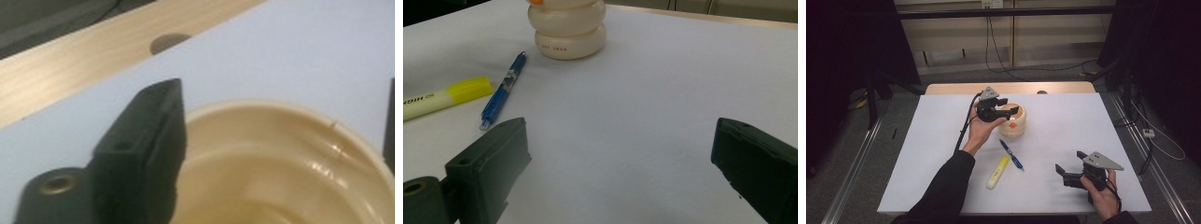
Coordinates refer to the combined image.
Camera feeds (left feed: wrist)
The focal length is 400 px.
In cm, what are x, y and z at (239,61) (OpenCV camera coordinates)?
(3.5, -4.3, 32.5)

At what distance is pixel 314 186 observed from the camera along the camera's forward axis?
0.543ft

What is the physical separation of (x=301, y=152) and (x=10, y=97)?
0.247 meters

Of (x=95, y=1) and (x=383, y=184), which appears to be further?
(x=95, y=1)

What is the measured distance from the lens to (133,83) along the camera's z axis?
302mm

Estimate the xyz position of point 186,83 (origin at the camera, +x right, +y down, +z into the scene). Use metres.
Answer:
(-0.008, -0.023, 0.304)

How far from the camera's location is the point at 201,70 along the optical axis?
315 mm

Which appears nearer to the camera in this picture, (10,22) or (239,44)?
(239,44)

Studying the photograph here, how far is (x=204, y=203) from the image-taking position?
0.599 feet

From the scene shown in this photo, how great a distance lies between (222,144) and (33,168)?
138 mm

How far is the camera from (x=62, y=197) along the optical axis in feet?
0.215

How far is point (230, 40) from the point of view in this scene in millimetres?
344

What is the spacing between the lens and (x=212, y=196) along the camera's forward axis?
0.179 metres

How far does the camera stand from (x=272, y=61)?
0.327 m

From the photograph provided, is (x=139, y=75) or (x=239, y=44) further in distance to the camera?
(x=239, y=44)

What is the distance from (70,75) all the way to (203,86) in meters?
0.117

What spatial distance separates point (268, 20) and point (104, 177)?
0.327 m
